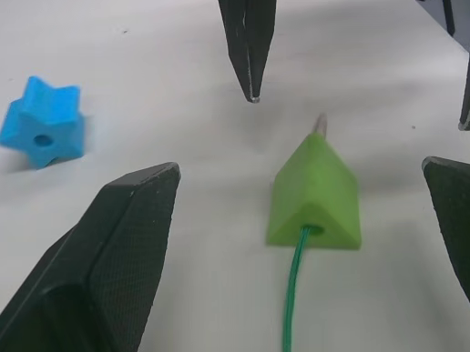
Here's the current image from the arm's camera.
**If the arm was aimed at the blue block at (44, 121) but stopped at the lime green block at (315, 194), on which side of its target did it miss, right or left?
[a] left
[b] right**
[b]

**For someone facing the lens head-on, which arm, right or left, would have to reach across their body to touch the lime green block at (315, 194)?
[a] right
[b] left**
[a]

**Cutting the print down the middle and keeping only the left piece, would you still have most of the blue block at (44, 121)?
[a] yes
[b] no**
[a]

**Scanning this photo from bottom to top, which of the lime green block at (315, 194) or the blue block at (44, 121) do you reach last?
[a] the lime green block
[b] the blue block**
[b]

